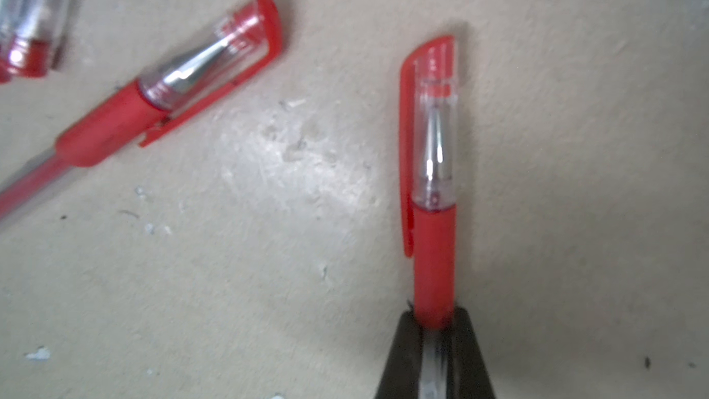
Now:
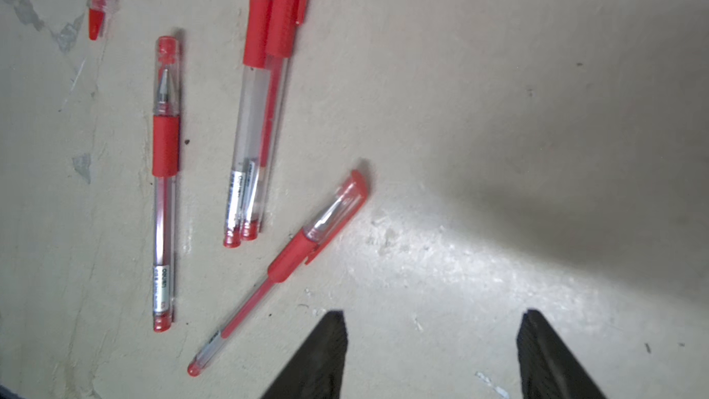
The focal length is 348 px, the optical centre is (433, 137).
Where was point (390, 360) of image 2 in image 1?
[270, 319]
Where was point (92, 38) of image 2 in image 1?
out of view
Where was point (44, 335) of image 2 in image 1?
out of view
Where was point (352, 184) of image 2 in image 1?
[256, 19]
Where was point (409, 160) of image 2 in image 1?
[375, 8]
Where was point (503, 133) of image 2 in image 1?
[553, 4]
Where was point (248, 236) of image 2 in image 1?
[24, 70]
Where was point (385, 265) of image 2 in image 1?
[290, 178]
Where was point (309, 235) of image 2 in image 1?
[151, 94]
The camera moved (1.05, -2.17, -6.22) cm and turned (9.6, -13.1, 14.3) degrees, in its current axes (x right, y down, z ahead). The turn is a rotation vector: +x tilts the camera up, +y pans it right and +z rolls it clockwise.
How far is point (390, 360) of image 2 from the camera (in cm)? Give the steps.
Same point in image 1: (270, 319)
Lens distortion: small, but non-square pixels can throw off triangulation
Depth by eye: about 16.1 cm
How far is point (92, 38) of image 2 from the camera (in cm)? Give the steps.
Same point in image 1: out of view, so can't triangulate
Depth by eye: about 18.6 cm
